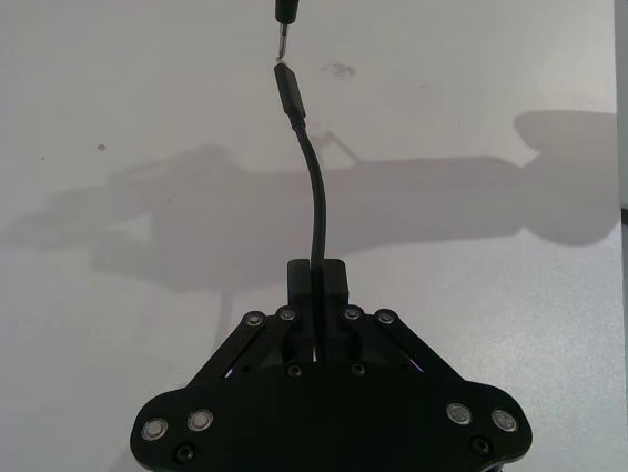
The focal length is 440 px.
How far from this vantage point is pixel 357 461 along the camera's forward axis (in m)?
0.094

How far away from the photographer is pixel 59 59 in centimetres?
34.1

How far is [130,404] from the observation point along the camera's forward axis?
0.691 ft

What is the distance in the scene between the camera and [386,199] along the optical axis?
28.4cm

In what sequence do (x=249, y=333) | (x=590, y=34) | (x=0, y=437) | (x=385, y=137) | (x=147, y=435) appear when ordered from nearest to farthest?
(x=147, y=435), (x=249, y=333), (x=0, y=437), (x=385, y=137), (x=590, y=34)

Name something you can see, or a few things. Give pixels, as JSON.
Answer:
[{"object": "data cable", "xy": [320, 199]}]

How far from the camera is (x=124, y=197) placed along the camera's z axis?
0.897 ft

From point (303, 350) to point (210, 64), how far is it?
27.2cm

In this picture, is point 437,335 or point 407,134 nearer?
point 437,335

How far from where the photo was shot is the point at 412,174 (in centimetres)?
29.6

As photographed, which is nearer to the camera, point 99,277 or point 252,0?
point 99,277

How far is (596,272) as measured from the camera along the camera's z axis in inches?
10.39

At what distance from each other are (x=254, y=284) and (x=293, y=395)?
0.142 metres

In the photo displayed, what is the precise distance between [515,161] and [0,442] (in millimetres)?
344

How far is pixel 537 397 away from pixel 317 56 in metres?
0.286

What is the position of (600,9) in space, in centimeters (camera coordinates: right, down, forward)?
(26.5, -21.0, 41.1)

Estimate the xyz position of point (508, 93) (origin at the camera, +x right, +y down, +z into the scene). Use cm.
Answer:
(15.2, -11.1, 34.5)

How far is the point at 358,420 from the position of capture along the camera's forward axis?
10.3 centimetres
